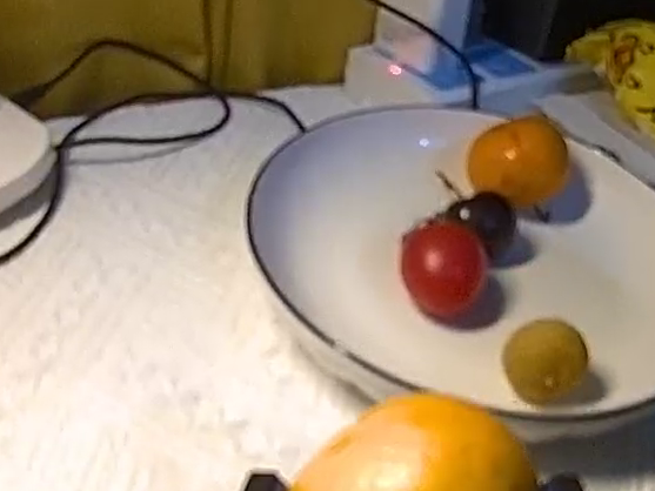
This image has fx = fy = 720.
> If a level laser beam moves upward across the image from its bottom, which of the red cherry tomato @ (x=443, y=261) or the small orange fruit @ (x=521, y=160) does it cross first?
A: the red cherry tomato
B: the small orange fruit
A
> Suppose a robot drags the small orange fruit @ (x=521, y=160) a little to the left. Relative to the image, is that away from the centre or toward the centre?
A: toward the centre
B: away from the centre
A
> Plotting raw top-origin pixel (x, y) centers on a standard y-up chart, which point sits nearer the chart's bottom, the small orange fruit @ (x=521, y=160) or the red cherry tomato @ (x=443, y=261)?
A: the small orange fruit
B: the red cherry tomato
A
